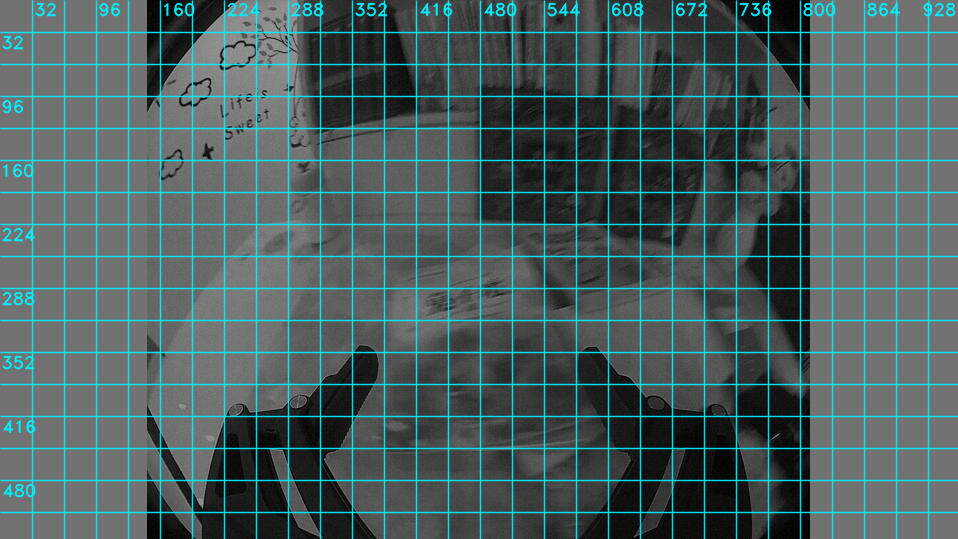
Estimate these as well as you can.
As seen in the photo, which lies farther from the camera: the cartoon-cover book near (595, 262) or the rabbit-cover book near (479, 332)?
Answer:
The cartoon-cover book, it's more distant.
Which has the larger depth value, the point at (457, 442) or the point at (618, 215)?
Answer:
Farther: the point at (618, 215)
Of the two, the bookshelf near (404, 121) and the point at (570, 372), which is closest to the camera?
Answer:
It's the point at (570, 372).
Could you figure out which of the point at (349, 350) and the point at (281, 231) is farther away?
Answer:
My answer is the point at (281, 231).
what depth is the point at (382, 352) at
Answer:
The point at (382, 352) sits about 9.4 in away.
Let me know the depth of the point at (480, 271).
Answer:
Depth: 11.8 in.
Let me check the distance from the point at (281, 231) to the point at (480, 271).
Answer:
Best guess: 19.5 in.
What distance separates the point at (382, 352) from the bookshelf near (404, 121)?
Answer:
approx 13.8 in
